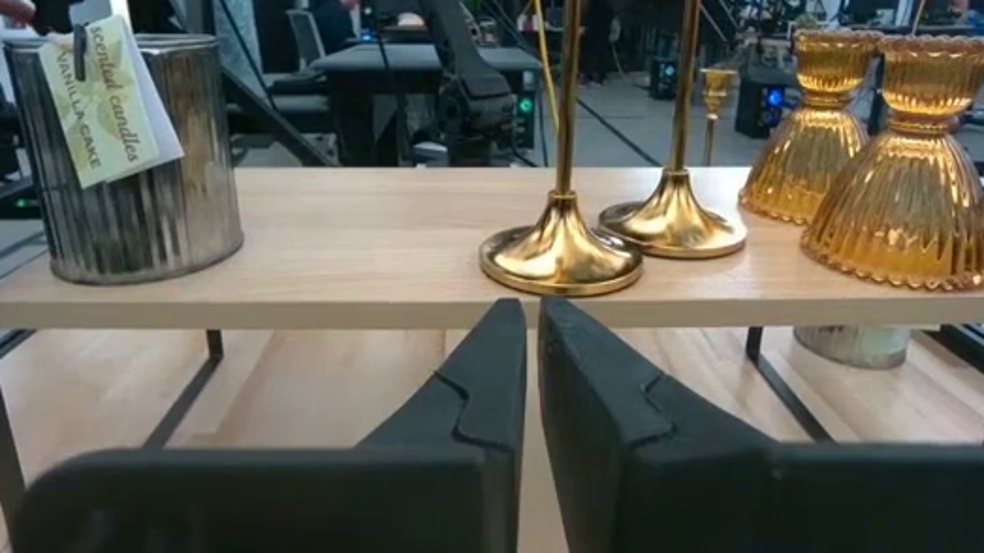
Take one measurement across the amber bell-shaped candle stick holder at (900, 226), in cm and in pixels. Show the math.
True size ≈ 9.5 cm
Edge pixels: (897, 284), (907, 36)
Size in the image = √((907 - 897)² + (284 - 36)²) = 248 px
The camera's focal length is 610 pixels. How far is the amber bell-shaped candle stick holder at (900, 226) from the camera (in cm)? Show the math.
Distance = focal length × true size / size in the image = 610 × 9.5 / 248 = 23.4 cm
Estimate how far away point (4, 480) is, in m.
0.245
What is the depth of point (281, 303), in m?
0.224
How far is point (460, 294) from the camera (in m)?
0.229
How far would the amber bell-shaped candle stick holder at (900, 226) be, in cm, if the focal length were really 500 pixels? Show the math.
Distance = focal length × true size / size in the image = 500 × 9.5 / 248 = 19.2 cm
